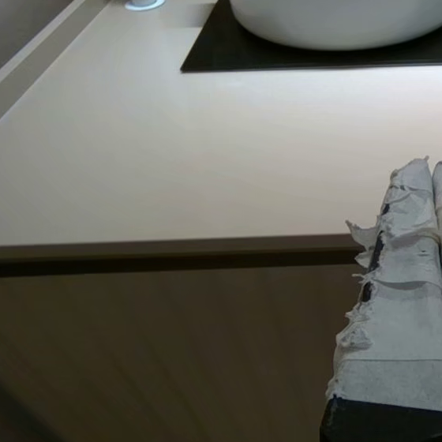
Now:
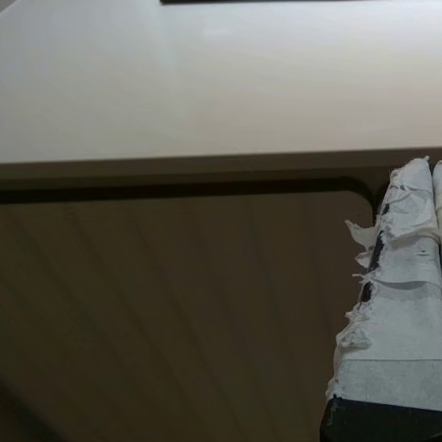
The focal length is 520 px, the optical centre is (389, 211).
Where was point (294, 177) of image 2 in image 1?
[308, 251]
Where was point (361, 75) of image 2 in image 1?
[366, 152]
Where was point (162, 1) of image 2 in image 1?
[182, 69]
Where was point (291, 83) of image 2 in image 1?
[303, 160]
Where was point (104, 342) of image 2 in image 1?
[132, 384]
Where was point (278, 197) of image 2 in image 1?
[293, 269]
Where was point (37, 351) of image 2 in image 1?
[70, 392]
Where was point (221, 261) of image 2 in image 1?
[241, 319]
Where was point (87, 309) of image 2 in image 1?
[118, 357]
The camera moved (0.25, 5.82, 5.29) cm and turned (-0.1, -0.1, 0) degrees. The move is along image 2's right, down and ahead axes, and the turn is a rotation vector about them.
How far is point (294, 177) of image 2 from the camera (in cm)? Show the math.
In image 1: (308, 251)
Lens distortion: small
Corrected for the turn = (308, 251) rotated by (0.1, 0.1, 0) degrees = (309, 250)
Disparity in y = 250 - 177 = 73 px
Pixels from centre = 250 - 211 = 39 px
Depth = (focal length × move down - pixels from centre × move ahead) / disparity = (520 × 5.82 - 39 × 5.29) / 73 = (3026.4 - 206.31) / 73 = 2820.09 / 73 = 38.6 cm
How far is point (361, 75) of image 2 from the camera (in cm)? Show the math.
In image 1: (366, 152)
Lens distortion: small
Corrected for the turn = (366, 152) rotated by (0.1, 0.1, 0) degrees = (367, 151)
Disparity in y = 151 - 75 = 76 px
Pixels from centre = 151 - 211 = -60 px
Depth = (focal length × move down - pixels from centre × move ahead) / disparity = (520 × 5.82 - (-60) × 5.29) / 76 = (3026.4 - (-317.4)) / 76 = 3343.8 / 76 = 44.0 cm
